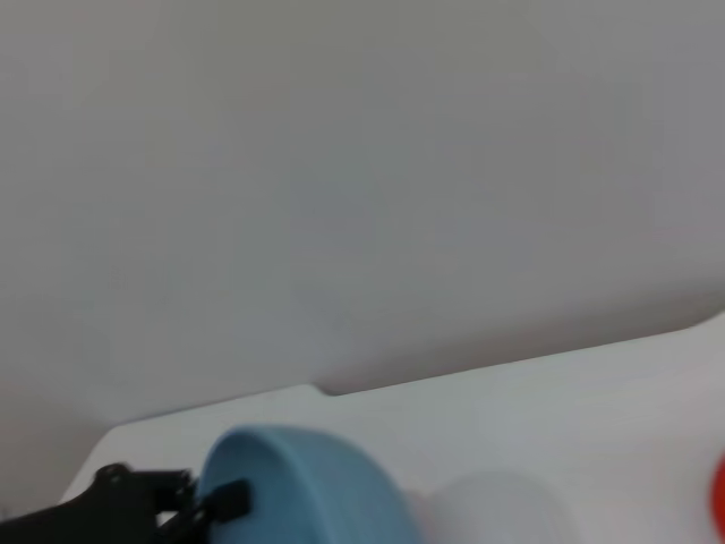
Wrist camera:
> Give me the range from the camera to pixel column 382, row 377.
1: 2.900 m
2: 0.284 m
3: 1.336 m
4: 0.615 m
4: 0.615 m
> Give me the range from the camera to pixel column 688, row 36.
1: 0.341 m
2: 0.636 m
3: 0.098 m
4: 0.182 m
1: 0.341 m
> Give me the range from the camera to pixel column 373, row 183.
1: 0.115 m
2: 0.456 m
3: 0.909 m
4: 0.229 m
2: 0.456 m
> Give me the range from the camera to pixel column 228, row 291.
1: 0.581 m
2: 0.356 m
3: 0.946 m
1: 0.581 m
